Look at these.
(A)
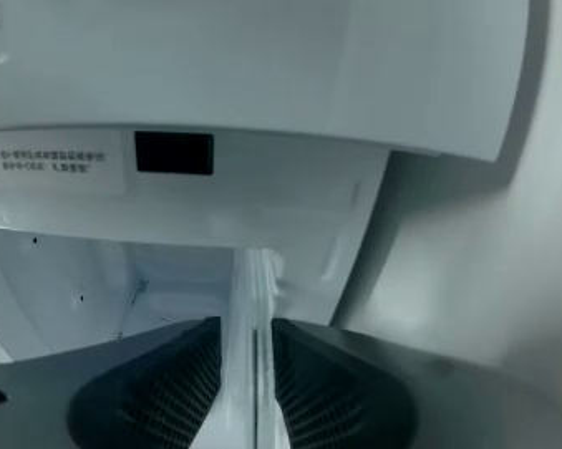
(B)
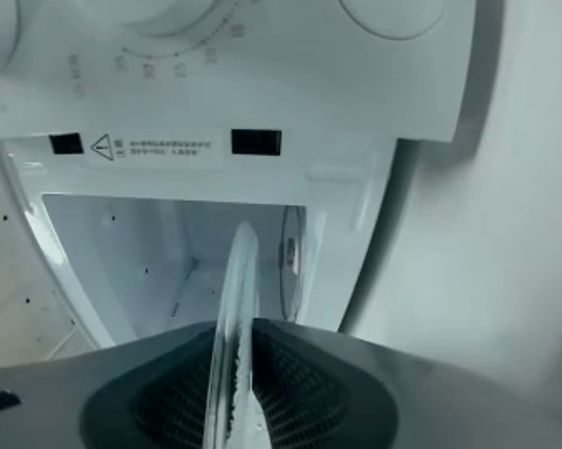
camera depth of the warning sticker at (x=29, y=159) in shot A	5 cm.
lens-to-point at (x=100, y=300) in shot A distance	29 cm.
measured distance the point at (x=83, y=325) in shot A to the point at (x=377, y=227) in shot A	33 cm.
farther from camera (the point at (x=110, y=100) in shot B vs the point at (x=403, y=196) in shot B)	The point at (x=403, y=196) in shot B.
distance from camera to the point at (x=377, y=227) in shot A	11 cm.
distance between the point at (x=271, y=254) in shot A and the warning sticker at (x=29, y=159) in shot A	9 cm.
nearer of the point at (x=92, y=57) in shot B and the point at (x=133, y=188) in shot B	The point at (x=92, y=57) in shot B.
